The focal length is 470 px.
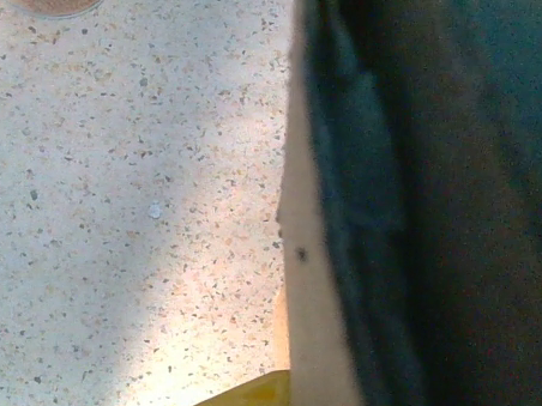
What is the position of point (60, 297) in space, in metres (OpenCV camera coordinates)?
(-0.118, 0.053, 0.266)

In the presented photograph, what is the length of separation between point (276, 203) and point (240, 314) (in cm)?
7.1

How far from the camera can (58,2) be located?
23.6 cm

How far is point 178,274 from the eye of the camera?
27.4cm

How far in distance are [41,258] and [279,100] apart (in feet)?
0.53

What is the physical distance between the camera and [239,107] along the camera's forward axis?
0.27 meters

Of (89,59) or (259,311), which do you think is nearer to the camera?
(89,59)

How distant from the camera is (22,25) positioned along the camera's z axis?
0.833 feet

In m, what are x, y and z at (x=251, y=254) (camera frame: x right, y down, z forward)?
(-0.011, 0.031, 0.279)

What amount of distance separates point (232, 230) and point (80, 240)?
0.08m

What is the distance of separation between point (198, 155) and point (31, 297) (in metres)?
0.12

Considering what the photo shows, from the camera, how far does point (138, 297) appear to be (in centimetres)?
27.2

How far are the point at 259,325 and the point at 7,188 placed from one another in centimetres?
16.0

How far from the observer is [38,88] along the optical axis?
0.844 feet

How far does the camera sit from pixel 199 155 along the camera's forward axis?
10.66 inches

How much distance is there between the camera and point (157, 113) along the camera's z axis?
266mm

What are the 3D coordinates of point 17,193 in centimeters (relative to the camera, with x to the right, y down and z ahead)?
(-13.7, -0.5, 25.9)

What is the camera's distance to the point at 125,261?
10.60 inches

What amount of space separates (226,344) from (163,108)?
5.61 inches

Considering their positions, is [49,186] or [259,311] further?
[259,311]

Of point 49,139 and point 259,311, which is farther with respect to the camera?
point 259,311
